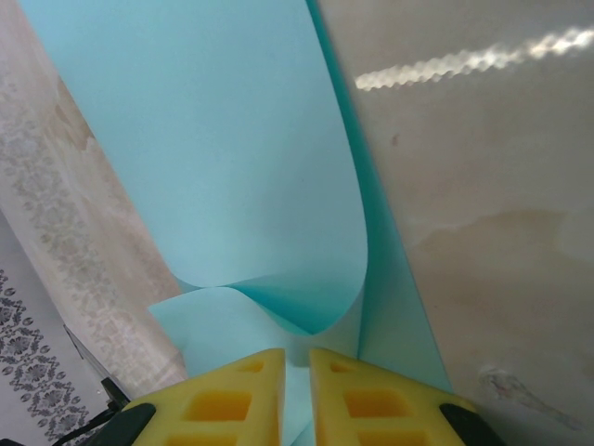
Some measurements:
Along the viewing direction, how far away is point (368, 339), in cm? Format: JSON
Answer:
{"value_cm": 7.5}
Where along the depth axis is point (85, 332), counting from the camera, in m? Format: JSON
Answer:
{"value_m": 0.431}
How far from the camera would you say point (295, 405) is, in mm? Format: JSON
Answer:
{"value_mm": 104}
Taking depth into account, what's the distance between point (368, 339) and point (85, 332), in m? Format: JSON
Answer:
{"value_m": 0.456}
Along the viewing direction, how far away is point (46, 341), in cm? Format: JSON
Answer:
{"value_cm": 61.5}
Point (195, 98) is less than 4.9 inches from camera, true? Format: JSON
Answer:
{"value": true}
